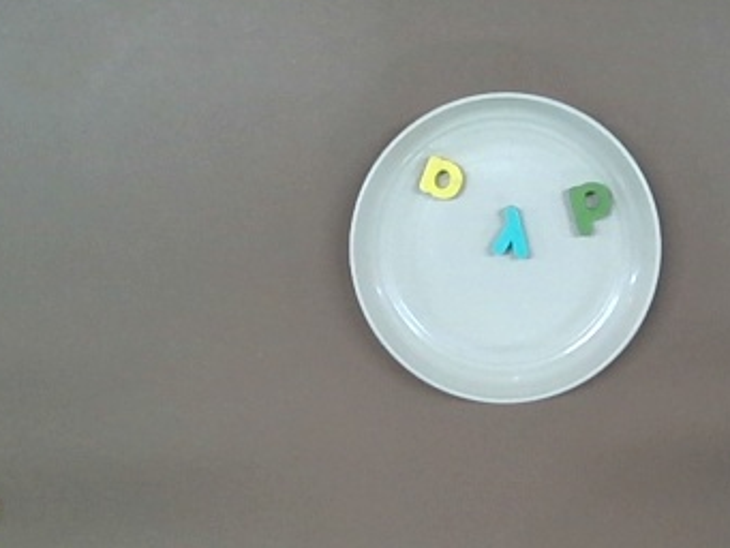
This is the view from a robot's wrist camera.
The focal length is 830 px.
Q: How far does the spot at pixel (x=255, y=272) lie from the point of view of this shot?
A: 22.9 in from the camera.
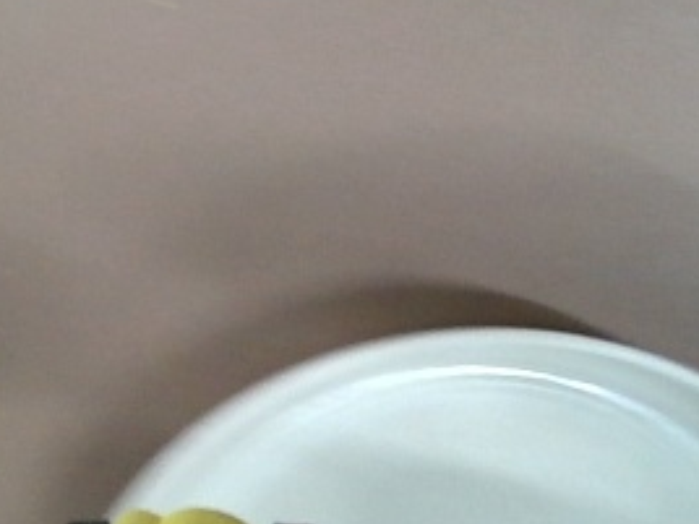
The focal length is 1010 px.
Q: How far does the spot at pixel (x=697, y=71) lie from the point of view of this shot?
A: 9.1 in from the camera.
